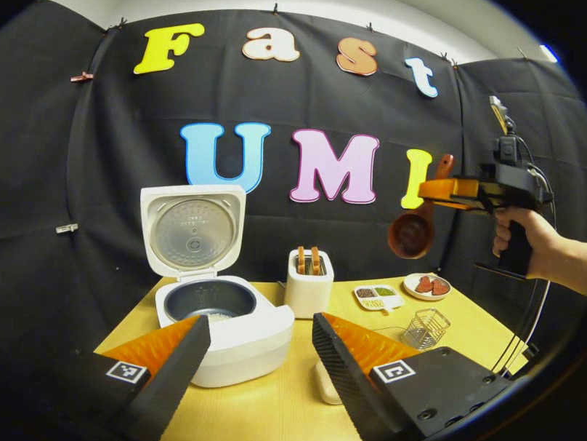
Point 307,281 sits 24 inches from the camera.
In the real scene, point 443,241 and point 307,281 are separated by 36 inches, point to point.
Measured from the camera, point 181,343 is 4 inches away.
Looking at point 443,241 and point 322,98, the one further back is point 443,241.
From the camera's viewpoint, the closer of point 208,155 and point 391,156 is point 208,155.
